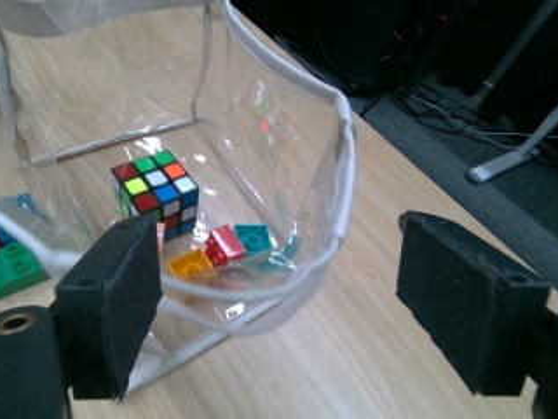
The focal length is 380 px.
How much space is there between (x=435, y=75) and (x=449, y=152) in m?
0.65

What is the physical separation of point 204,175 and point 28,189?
0.17 metres

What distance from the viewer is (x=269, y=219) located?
0.39 meters

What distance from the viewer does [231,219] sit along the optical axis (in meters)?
0.38

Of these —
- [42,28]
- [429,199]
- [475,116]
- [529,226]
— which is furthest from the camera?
[475,116]

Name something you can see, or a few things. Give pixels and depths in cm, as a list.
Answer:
- puzzle cube (156, 189): 30.6 cm

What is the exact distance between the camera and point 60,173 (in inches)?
14.03

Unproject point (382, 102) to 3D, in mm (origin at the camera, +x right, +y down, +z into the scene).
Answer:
(492, -516, 1869)

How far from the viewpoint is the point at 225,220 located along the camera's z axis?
0.38m

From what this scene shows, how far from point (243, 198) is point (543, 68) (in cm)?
192.3

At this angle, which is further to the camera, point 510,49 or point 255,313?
point 510,49

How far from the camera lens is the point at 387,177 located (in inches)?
19.24

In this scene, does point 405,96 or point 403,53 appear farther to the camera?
point 403,53

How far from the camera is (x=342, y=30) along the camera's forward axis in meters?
1.62

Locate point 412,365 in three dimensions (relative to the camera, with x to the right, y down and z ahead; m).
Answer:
(0.114, 0.134, 0.336)

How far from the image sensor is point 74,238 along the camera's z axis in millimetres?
317

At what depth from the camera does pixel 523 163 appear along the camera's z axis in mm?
1841

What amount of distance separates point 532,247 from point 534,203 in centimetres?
26.7
